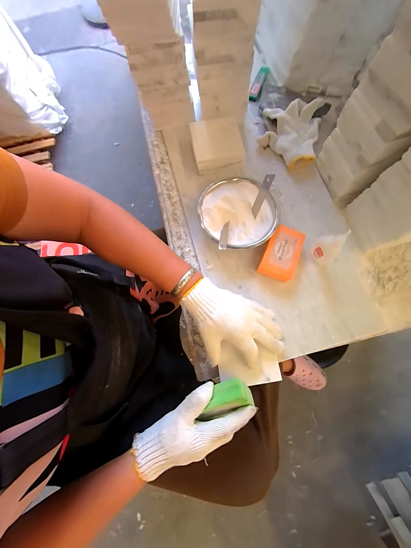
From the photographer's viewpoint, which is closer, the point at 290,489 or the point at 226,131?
the point at 226,131

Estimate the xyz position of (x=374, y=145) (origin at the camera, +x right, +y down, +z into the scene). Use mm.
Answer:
(264, -200, 305)

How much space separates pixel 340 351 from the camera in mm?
762

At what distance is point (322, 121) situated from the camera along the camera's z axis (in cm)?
45.6

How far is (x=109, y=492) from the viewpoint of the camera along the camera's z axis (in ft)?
0.82

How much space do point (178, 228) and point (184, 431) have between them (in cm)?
34.9

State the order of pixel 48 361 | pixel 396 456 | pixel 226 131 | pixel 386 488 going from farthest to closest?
pixel 396 456 → pixel 386 488 → pixel 226 131 → pixel 48 361

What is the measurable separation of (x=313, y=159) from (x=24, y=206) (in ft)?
1.63

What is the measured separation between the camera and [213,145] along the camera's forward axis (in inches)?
16.25

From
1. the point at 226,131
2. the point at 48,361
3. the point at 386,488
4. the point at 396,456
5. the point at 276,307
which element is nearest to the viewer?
the point at 48,361

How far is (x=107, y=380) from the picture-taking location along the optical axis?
309 mm

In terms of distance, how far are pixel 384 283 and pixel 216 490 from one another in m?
0.48

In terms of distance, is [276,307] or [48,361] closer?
[48,361]

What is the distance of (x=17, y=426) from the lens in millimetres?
166

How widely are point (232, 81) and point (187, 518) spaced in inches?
68.07

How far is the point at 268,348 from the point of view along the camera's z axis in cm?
32.7

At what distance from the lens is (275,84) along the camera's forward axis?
0.48m

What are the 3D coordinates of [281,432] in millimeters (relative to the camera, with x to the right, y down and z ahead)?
(422, 876, 1082)

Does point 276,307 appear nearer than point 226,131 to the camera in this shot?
Yes

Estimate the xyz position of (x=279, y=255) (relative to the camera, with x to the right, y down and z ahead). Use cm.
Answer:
(13.4, -3.4, 35.3)

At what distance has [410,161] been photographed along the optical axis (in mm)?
268

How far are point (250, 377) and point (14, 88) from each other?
2.19 m

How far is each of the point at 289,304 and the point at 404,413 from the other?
1389mm
